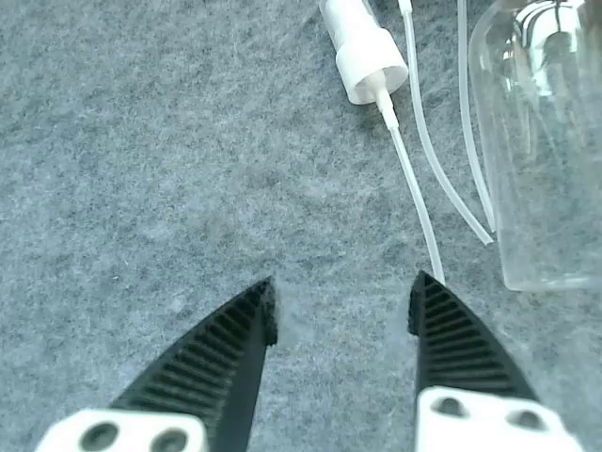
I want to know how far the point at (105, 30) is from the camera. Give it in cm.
19 cm
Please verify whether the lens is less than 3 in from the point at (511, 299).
no
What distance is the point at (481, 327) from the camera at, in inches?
4 in
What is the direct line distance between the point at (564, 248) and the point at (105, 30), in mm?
207 mm
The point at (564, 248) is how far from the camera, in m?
0.15 m
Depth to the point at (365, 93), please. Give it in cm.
16 cm
